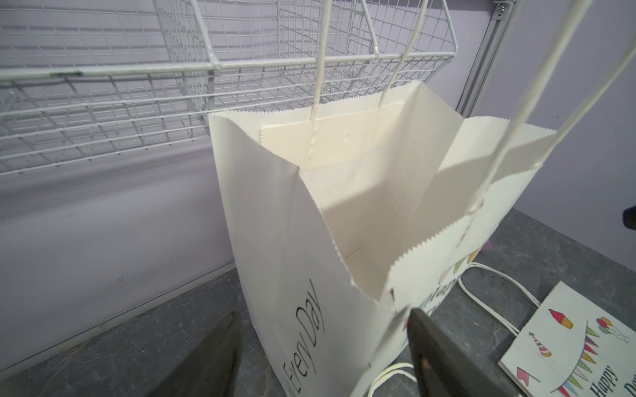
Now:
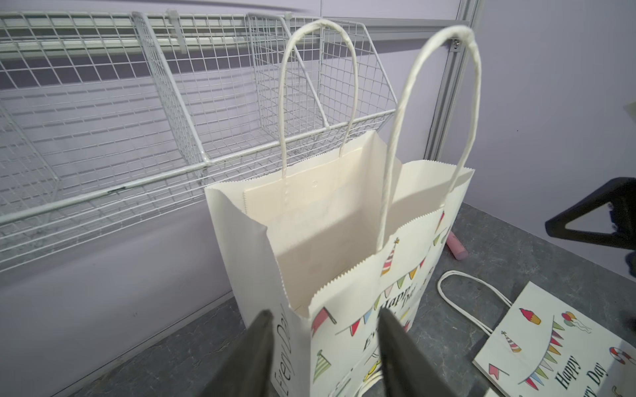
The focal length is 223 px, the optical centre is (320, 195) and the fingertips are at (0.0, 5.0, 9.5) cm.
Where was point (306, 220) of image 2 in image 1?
[328, 185]
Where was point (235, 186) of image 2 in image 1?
[250, 118]
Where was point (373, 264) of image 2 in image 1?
[456, 231]
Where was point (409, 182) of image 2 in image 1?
[463, 147]
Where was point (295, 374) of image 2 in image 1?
[315, 370]
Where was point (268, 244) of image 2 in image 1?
[304, 190]
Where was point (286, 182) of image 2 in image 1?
[314, 126]
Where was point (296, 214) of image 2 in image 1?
[319, 175]
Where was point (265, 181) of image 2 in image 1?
[290, 118]
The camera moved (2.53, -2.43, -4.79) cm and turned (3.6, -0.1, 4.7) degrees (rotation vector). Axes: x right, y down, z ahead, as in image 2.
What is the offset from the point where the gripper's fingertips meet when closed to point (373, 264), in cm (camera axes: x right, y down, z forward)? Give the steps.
In image 1: (456, 231)
Lens distortion: small
With the camera's turn undone = (456, 231) rotated by (-3.6, 0.1, -4.7) degrees = (461, 234)
Shift in x = 461 − 373 = 88 px
Pixels from centre = 461 − 320 = 141 px
Depth = (focal length × move right − pixels from centre × move ahead) / shift = (223 × 2.53 − 141 × (-4.79)) / 88 = (564.19 − (-675.39)) / 88 = 1239.58 / 88 = 14.1 cm
Right of the camera ≈ 3.3 cm
Down from the camera ≈ 4.0 cm
From the fingertips = (right, down, depth) − fingertips = (3.3, 4.0, 14.1) − (0.0, 5.0, 9.5) = (3.3, -1.0, 4.6) cm
Between the fingers? no
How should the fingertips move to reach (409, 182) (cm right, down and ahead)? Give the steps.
In image 1: (463, 147)
Lens distortion: small
With the camera's turn undone = (463, 147) rotated by (-3.6, 0.1, -4.7) degrees = (458, 150)
Shift in x = 458 − 409 = 49 px
Pixels from centre = 458 − 320 = 138 px
Depth = (focal length × move right − pixels from centre × move ahead) / shift = (223 × 2.53 − 138 × (-4.79)) / 49 = (564.19 − (-661.02)) / 49 = 1225.21 / 49 = 25.0 cm
Right of the camera = (x − centre x) × depth / focal length = (409 − 320) × 25.0 / 223 = 10.0 cm
Down from the camera = (y − centre y) × depth / focal length = (182 − 195) × 25.0 / 223 = -1.5 cm
From the fingertips = (right, down, depth) − fingertips = (10.0, -1.5, 25.0) − (0.0, 5.0, 9.5) = (10.0, -6.5, 15.5) cm
Between the fingers? no
